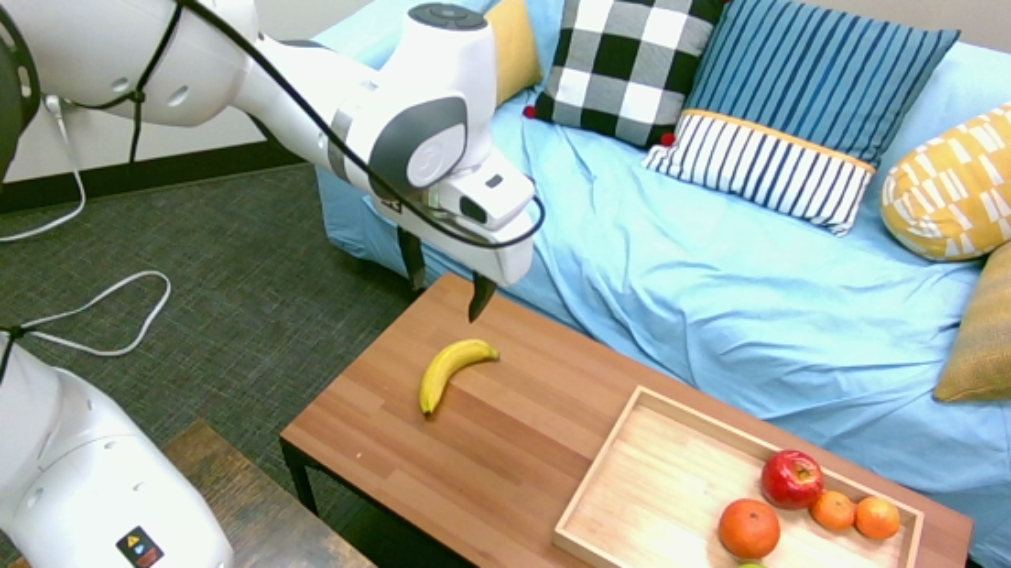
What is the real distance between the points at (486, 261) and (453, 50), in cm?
23.0
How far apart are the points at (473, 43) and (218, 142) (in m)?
0.276
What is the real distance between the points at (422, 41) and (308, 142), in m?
0.127
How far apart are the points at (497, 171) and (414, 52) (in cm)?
15.7
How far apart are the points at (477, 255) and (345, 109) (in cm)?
22.7
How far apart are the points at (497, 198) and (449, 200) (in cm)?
4.6
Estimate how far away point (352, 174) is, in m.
0.620
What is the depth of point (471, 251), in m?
0.776
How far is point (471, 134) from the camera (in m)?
0.642
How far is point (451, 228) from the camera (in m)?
0.775
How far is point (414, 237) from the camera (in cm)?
84.4
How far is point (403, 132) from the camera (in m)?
0.591
